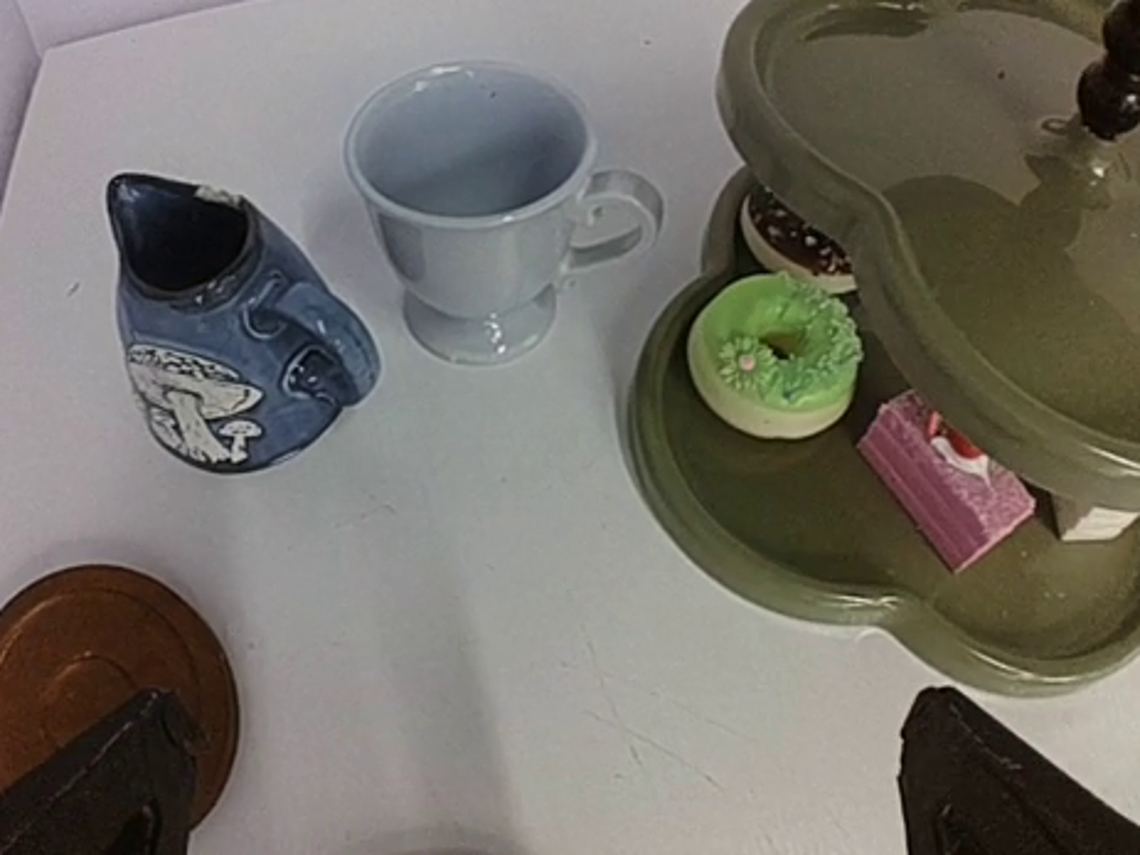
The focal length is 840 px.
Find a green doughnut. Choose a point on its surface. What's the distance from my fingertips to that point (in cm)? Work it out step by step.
Where the fingertips would meet: at (548, 750), depth ≈ 9.3 cm
Green doughnut: at (776, 343), depth ≈ 32.4 cm
Ahead = object depth - fingertip depth = 32.4 - 9.3 = 23.1 cm
Right of the fingertips ≈ 9.0 cm
Down from the fingertips ≈ -4.2 cm
Total distance = √(ahead² + right² + down²) = √(23.1² + 9.0² + (-4.2)²) = 25.1 cm
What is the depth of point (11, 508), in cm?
29.1
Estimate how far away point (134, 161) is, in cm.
41.2
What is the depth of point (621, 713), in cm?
25.7
